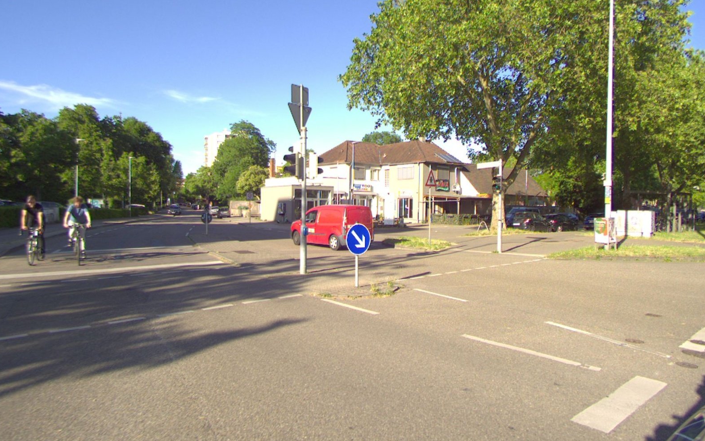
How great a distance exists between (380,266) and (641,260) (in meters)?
8.39

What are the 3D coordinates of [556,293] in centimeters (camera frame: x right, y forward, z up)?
(373, 833, -128)

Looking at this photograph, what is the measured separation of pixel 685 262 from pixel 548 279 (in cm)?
682

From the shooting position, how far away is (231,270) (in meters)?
10.8

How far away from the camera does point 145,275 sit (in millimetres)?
9736

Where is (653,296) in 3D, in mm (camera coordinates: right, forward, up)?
(5327, 8147, -1292)

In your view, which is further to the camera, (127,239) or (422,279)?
(127,239)

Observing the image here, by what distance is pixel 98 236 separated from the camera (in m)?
21.0

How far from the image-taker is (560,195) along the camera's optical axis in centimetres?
5931

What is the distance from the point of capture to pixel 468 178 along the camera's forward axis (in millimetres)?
51868

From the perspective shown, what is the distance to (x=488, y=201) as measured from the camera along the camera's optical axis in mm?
49501

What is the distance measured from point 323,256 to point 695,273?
32.2 ft

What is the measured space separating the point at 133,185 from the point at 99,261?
45.6 metres

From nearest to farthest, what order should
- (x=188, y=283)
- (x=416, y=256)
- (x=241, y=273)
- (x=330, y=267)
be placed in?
(x=188, y=283)
(x=241, y=273)
(x=330, y=267)
(x=416, y=256)

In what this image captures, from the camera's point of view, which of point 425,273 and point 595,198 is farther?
point 595,198

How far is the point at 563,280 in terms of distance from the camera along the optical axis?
991 centimetres

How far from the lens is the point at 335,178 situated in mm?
50105

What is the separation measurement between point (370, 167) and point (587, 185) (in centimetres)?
3066

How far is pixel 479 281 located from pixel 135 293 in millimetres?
6960

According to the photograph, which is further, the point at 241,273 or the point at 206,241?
the point at 206,241

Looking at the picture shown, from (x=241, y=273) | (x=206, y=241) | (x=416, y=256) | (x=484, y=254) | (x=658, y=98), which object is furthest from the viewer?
(x=658, y=98)

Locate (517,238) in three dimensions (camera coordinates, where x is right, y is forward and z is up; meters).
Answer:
(7.99, 22.01, -0.84)

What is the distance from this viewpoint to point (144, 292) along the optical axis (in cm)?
813
